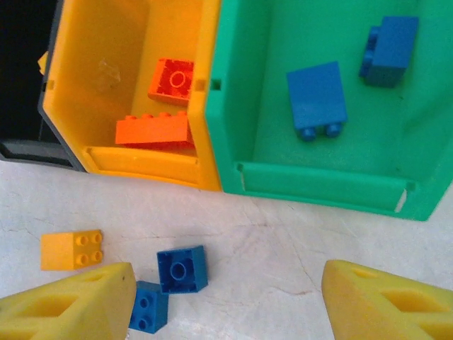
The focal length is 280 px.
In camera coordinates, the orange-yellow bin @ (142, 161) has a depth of 20.3 centimetres.
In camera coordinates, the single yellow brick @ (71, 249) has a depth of 23.3 centimetres.
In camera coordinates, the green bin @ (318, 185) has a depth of 16.3 centimetres.
